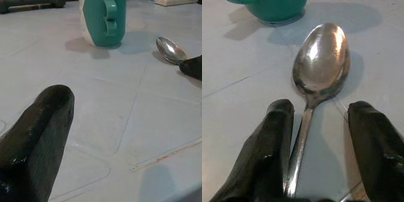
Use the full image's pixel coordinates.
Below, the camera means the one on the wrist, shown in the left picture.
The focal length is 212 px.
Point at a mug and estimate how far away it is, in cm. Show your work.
Position in the image: (105, 14)
Edges: (80, 14), (125, 15)
Apparent size = √((125 - 80)² + (15 - 14)²) = 45 px
Physical size ≈ 7.5 cm
Distance from the camera = focal length · physical size / apparent size = 212 · 7.5 / 45 = 35.3 cm
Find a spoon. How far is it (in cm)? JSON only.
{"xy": [169, 49], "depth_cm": 33.7}
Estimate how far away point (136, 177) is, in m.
0.165
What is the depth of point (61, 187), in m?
0.156
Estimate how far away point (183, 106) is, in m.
0.244
